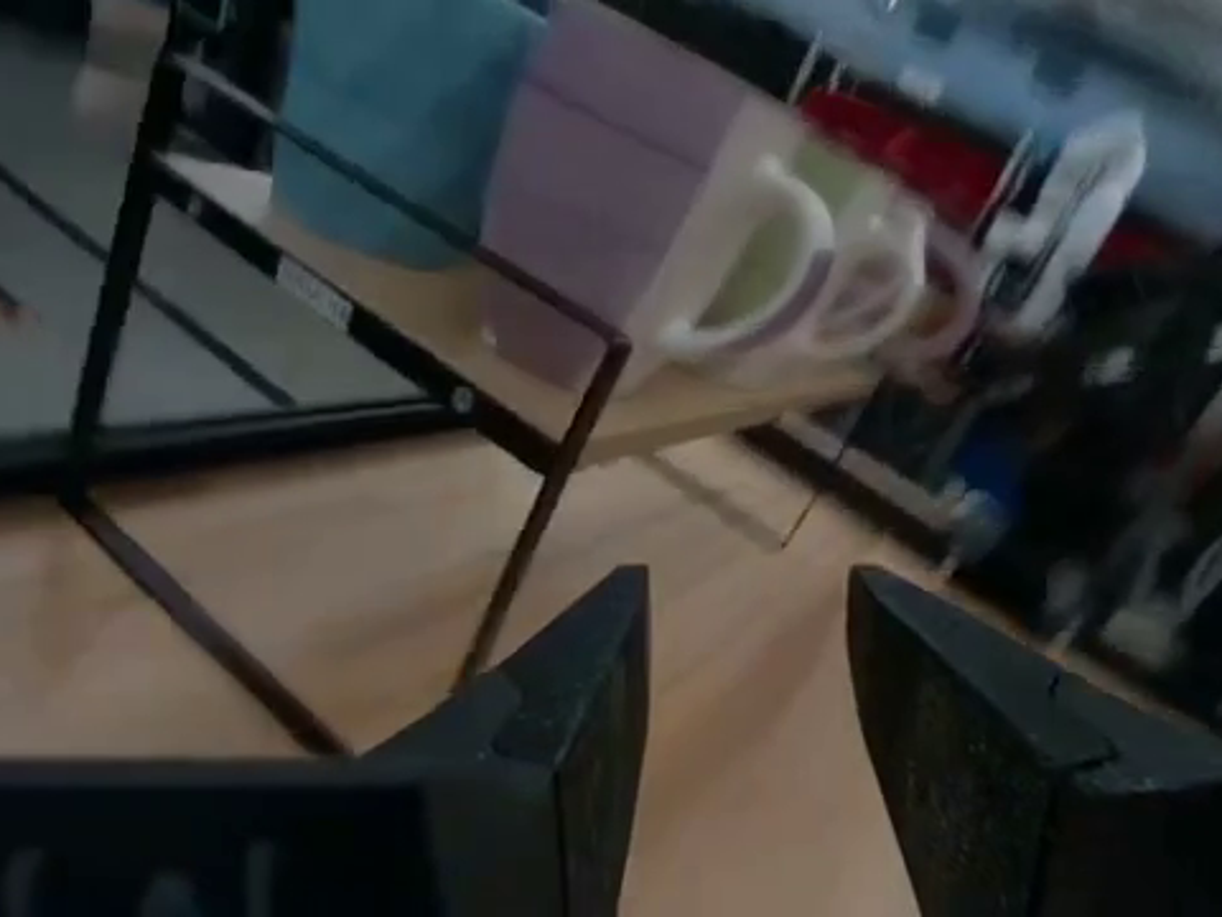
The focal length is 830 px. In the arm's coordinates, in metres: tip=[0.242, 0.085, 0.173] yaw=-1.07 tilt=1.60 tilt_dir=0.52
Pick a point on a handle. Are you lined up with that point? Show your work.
Handle: pixel (688, 342)
Spot straight below the gripper: below the image
Gap right in the image ≈ -0.013 m
Gap up in the image ≈ 0.157 m
Image right, in the arm's axes = (cos(yaw), sin(yaw)) = (cos(-1.07), sin(-1.07)) = (0.480, -0.877)
Image up, in the arm's axes = (-sin(yaw), cos(yaw)) = (0.877, 0.480)
Move = gap right × image right + gap up × image up = -0.013 × (0.480, -0.877) + 0.157 × (0.877, 0.480) = (0.131, 0.087) m
Goal = tip + move = (0.242, 0.085) + (0.131, 0.087) = (0.373, 0.172) m
Length of the move = √(0.131² + 0.087²) = 0.157 m
Lined up (within 0.02 m)? 0.157 ≥ 0.02, so no
